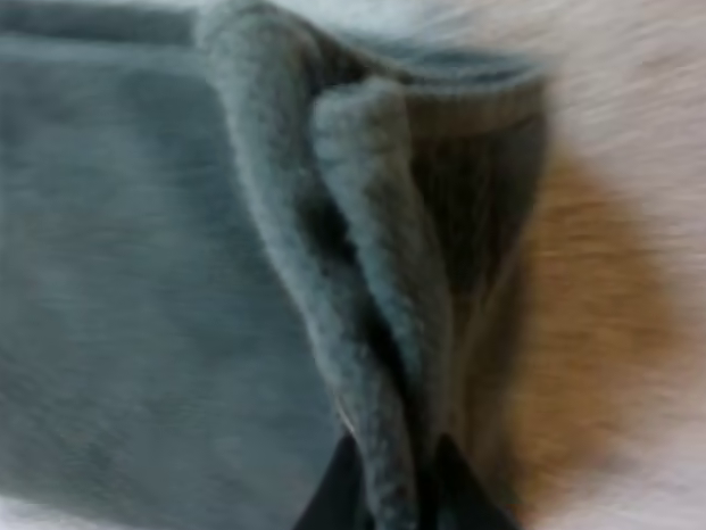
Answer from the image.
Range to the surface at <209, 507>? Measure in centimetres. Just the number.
17.8

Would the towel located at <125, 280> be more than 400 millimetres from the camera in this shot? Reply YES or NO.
NO.

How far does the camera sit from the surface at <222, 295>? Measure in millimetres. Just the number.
168

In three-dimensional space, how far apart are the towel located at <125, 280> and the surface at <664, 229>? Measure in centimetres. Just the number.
14.4

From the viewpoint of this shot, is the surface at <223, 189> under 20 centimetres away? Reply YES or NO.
YES.

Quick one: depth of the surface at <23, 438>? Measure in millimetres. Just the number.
182

